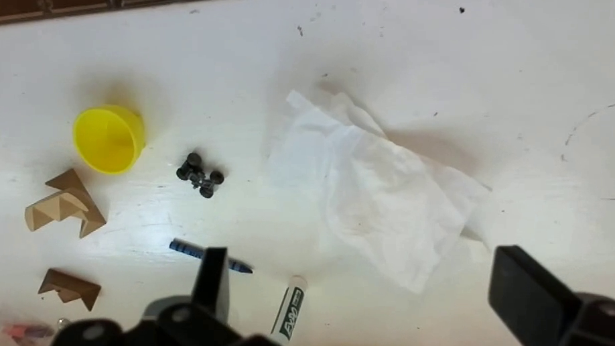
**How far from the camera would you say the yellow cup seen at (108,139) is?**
41.9 cm

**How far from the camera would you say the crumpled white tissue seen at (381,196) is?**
42.7 cm

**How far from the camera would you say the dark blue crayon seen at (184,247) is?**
48.5 cm

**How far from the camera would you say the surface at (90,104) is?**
43.8 cm

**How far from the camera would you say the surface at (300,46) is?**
38.7 cm

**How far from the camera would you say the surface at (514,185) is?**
40.5 cm

